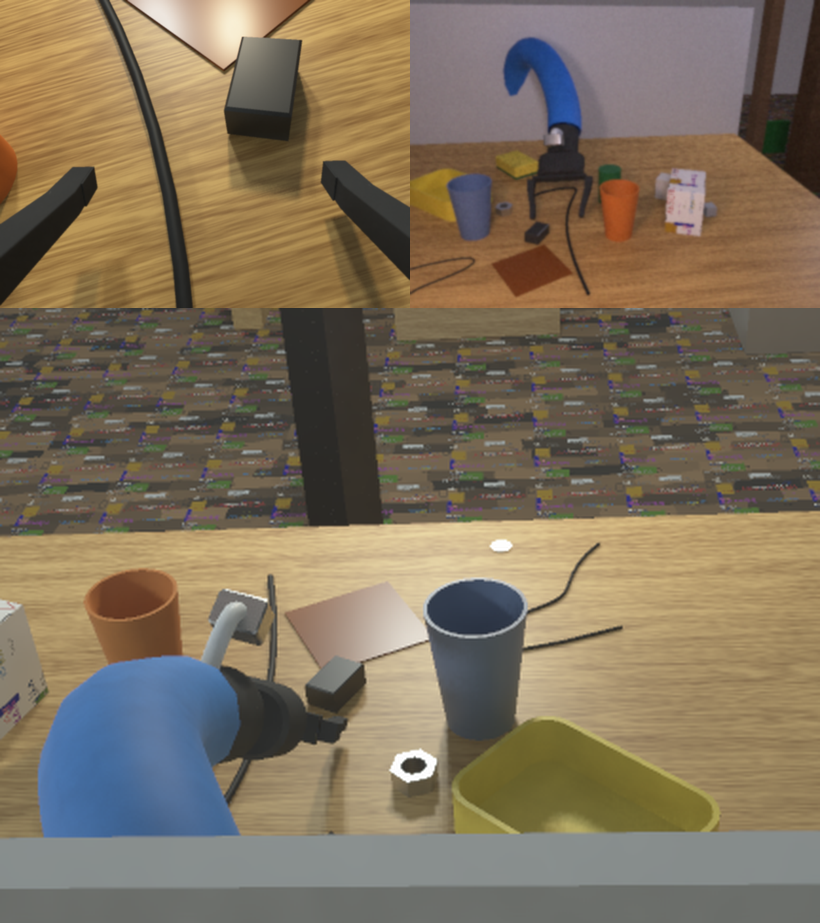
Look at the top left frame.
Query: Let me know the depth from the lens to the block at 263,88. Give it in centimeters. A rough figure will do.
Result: 16 cm
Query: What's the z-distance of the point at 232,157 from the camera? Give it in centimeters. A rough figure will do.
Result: 17 cm
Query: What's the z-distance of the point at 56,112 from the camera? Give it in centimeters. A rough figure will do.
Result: 20 cm
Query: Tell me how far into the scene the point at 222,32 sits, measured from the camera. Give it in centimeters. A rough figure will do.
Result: 21 cm
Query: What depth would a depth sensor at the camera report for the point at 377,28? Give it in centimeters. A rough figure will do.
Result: 19 cm
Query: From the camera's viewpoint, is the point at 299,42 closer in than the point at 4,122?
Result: yes
